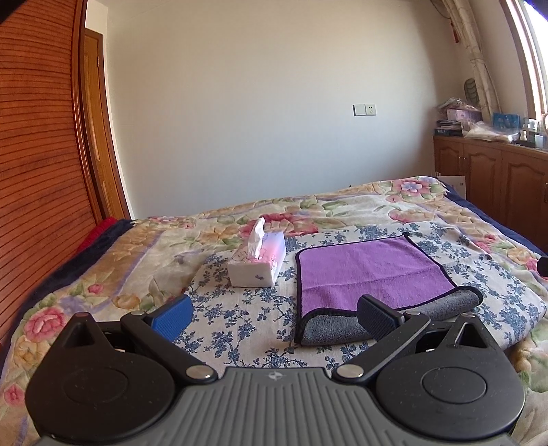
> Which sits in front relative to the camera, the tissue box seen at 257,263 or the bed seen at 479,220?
The tissue box, by the look of it.
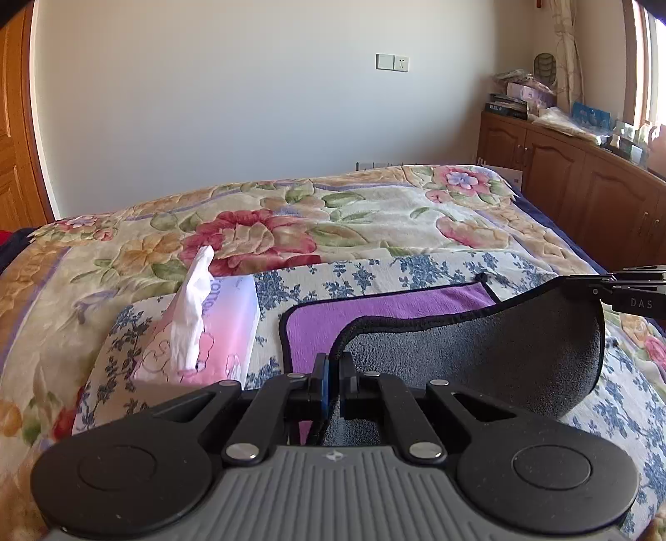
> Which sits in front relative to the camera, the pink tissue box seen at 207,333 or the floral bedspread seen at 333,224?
The pink tissue box, by the look of it.
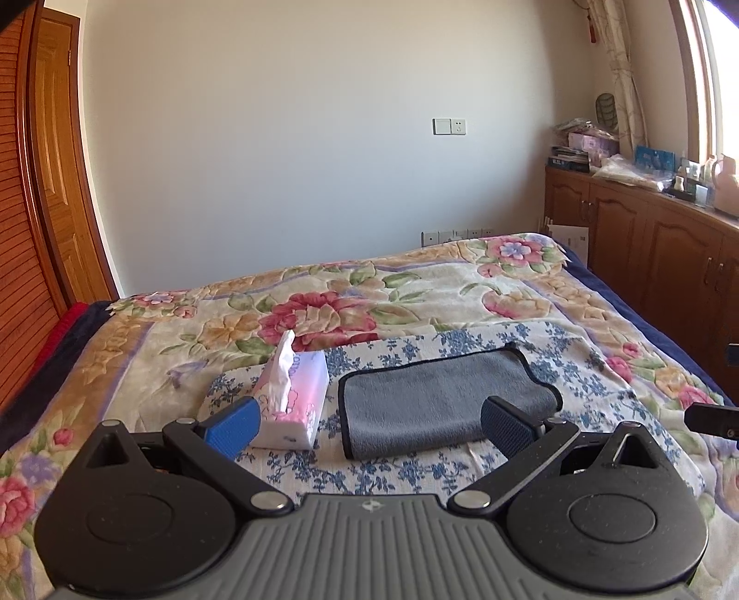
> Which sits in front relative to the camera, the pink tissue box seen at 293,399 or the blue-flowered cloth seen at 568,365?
The pink tissue box, by the look of it.
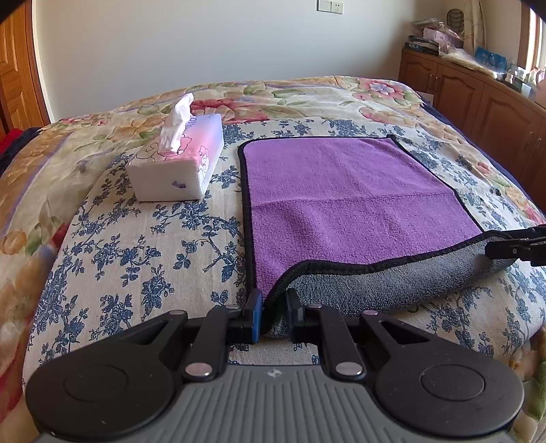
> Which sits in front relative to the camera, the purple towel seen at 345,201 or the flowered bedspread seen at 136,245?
The flowered bedspread, by the look of it.
